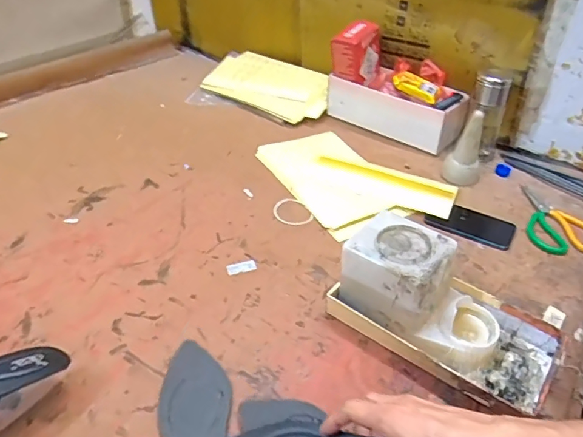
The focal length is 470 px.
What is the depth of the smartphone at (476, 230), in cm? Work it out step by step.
Edges: (426, 214), (511, 243)
Physical span across the line of sight: about 15.3 cm
Apparent span = sqrt((511 - 426)^2 + (243 - 214)^2) = 90 px
Distance = focal length * physical span / apparent span = 470 * 15.3 / 90 = 79.9 cm
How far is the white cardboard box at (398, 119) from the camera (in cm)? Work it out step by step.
Edges: (327, 106), (463, 127)
Physical span across the line of sight: about 29.7 cm
Apparent span = sqrt((463 - 327)^2 + (127 - 106)^2) = 138 px
Distance = focal length * physical span / apparent span = 470 * 29.7 / 138 = 101.2 cm
